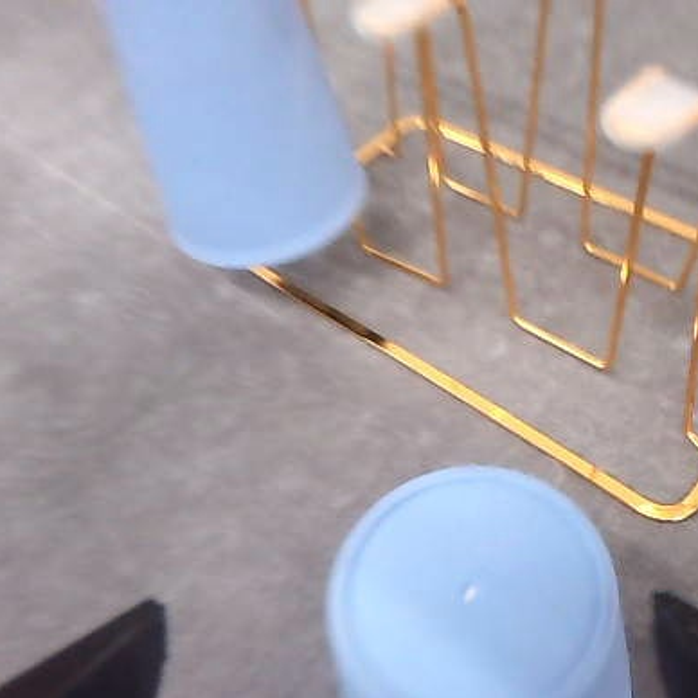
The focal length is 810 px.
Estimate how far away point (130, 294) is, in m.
0.374
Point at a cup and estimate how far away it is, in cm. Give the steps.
Location: (259, 178)
Opposite edges: (146, 145), (330, 90)
Apparent size = sqrt((330 - 146)^2 + (145 - 90)^2) = 192 px
Actual size ≈ 6.9 cm
Depth = focal length * actual size / apparent size = 810 * 6.9 / 192 = 29.1 cm
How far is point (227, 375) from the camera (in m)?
0.339
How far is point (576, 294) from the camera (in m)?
0.342
